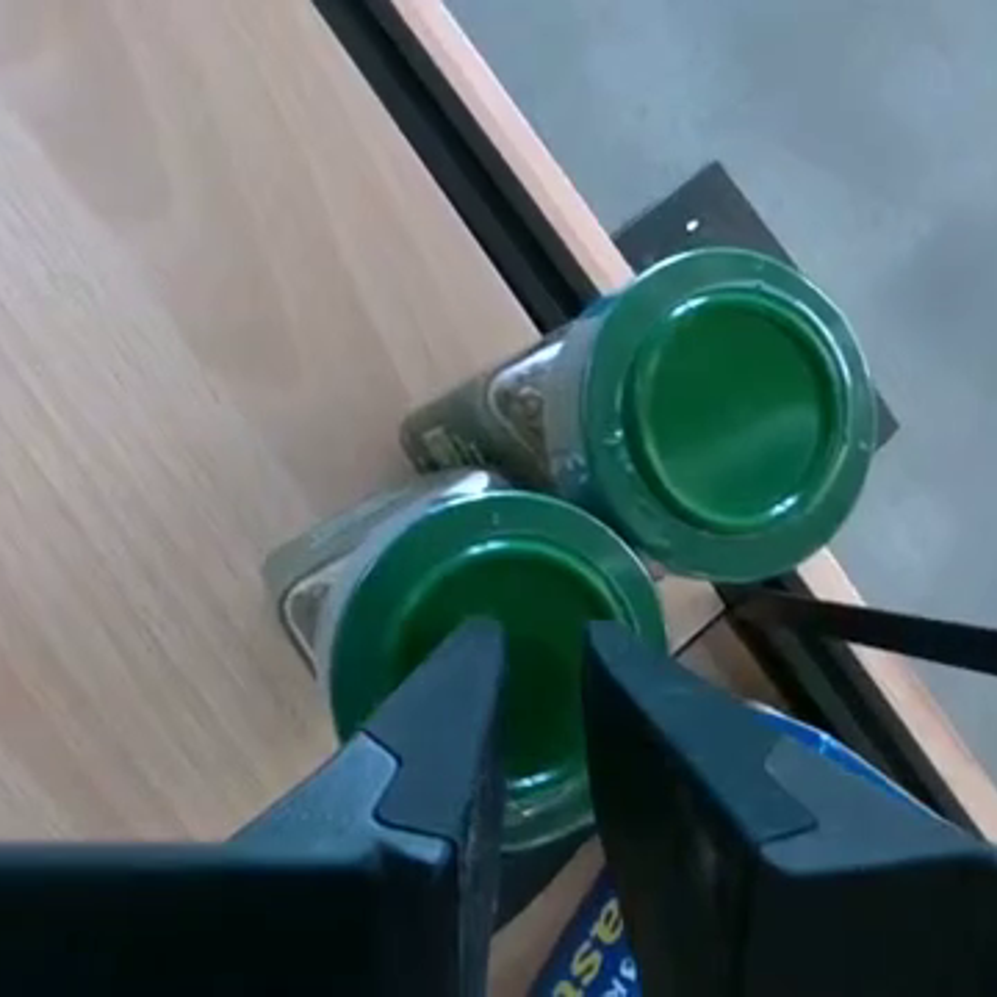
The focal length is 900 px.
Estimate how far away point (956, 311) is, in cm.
127.2
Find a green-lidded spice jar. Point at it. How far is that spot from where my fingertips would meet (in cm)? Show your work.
Where the fingertips would meet: at (546, 657), depth ≈ 10.9 cm
Green-lidded spice jar: at (679, 414), depth ≈ 11.2 cm
Ahead = object depth - fingertip depth = 11.2 - 10.9 = 0.3 cm
Right of the fingertips ≈ 1.7 cm
Down from the fingertips ≈ -3.0 cm
Straight-line distance = sqrt(ahead^2 + right^2 + down^2) = sqrt(0.3^2 + 1.7^2 + (-3.0)^2) = 3.5 cm
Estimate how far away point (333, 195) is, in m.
0.208
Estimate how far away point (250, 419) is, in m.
0.204
